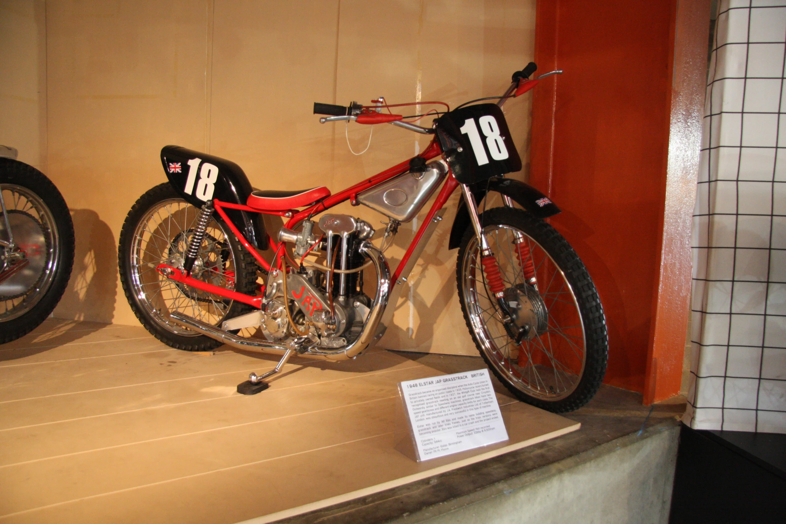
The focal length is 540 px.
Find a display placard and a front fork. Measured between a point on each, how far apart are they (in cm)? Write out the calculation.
Display placard: pixel (452, 413), depth ≈ 157.4 cm
Front fork: pixel (494, 266), depth ≈ 182.7 cm
Gap in the image plane ≈ 45.9 cm
Depth gap = 182.7 - 157.4 = 25.3 cm
Straight-line distance = sqrt(gap in the image plane^2 + depth gap^2) = sqrt(45.9^2 + 25.3^2) = 52.4 cm
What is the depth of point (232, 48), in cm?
273.7
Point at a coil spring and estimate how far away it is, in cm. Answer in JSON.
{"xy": [198, 235], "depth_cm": 230.1}
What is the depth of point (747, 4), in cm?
168.2
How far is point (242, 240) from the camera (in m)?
2.243
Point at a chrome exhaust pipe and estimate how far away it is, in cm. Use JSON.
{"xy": [314, 350], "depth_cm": 200.4}
